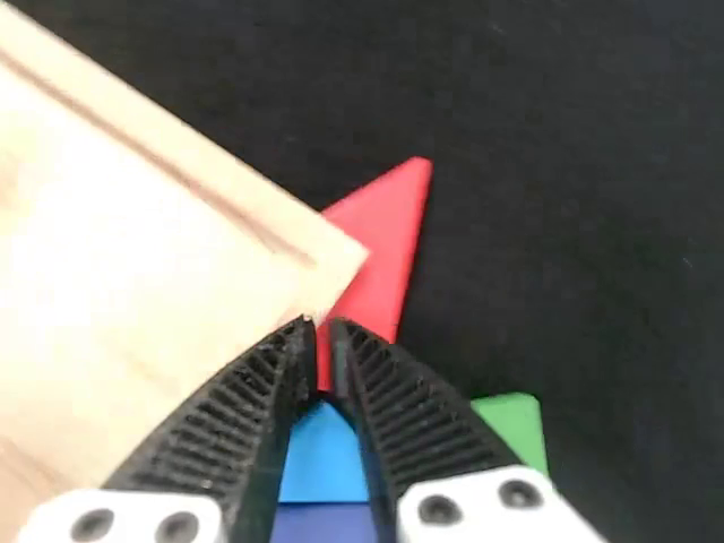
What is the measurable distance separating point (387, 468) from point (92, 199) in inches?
3.96

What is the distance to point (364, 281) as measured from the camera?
134 millimetres

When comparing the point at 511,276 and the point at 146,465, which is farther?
the point at 511,276

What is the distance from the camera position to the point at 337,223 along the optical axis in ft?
0.446

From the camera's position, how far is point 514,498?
79mm

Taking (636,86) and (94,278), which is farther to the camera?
(636,86)

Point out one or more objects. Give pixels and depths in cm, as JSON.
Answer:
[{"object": "red triangle", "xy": [384, 256], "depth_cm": 13.5}]

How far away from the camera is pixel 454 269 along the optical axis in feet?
0.486

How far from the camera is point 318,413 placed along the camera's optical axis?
12.9 cm

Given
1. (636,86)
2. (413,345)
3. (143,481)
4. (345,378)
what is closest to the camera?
(143,481)

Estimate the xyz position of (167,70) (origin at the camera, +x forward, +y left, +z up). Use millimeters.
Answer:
(141, 51, 53)

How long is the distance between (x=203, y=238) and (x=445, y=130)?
7.6 centimetres

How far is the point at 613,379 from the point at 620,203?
0.054 m

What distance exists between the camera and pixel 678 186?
0.538 ft

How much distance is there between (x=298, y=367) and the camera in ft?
0.379

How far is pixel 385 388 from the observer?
103mm

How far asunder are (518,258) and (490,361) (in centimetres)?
3.1

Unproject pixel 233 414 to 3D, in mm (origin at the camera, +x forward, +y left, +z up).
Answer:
(94, 22, -28)
